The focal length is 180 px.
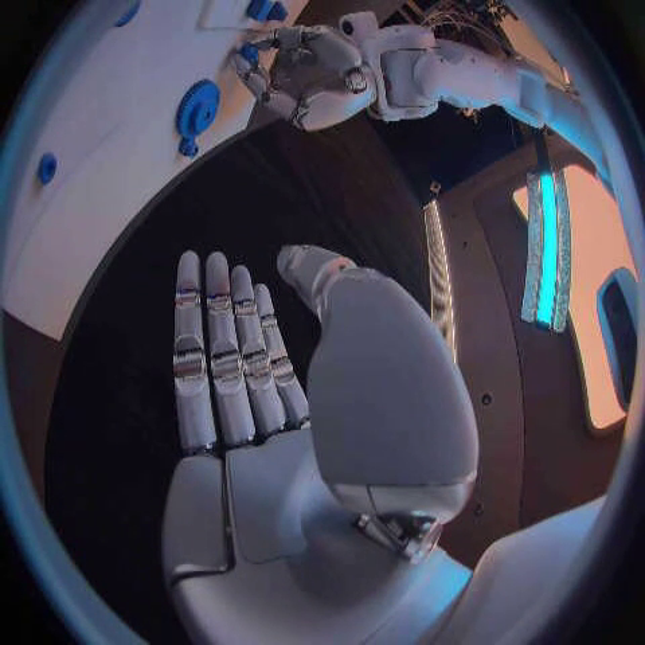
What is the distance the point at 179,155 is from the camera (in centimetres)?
15.2

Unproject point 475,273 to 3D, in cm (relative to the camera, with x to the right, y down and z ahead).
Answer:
(170.6, -41.9, 150.6)

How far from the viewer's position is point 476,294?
1.455 m

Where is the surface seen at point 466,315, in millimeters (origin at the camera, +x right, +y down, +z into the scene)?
(1548, -53, 1509)

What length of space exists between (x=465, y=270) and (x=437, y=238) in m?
0.623

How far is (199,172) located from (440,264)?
2.475 metres

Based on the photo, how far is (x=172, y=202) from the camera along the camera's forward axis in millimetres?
181

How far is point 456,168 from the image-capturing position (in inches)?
66.84

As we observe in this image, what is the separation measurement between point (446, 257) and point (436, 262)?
0.521ft

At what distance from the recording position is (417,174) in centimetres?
198.8

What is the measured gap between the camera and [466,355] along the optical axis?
1407mm

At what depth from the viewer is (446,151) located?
158.7cm

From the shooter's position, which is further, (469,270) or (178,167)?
(469,270)

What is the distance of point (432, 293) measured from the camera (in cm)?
195.4

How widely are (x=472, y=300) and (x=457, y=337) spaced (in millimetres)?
364

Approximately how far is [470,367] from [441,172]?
2083mm

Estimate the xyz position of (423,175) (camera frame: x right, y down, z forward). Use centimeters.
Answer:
(148.4, -164.4, 197.1)

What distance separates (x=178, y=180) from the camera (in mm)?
180
